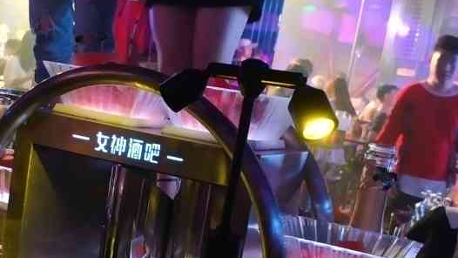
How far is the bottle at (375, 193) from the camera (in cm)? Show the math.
Endpoints: (383, 147), (364, 230)
Real size: about 20.4 cm
Apparent size = sqrt((383 - 364)^2 + (230 - 147)^2) = 85 px
Focal length: about 630 px
Distance = focal length * real size / apparent size = 630 * 20.4 / 85 = 151.2 cm
